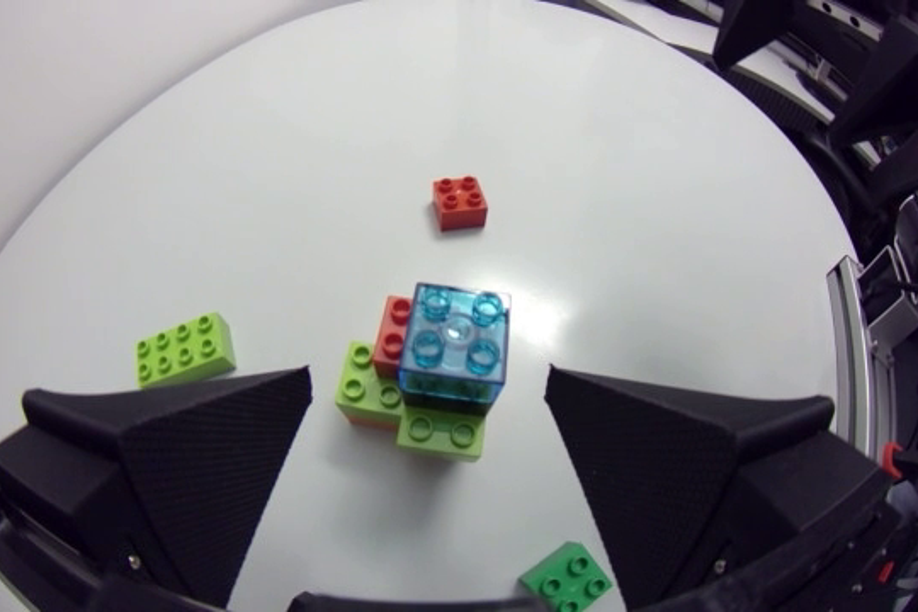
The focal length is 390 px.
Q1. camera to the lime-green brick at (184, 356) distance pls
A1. Roughly 7.3 inches from the viewpoint.

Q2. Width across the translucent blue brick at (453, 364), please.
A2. It measures about 1.2 inches.

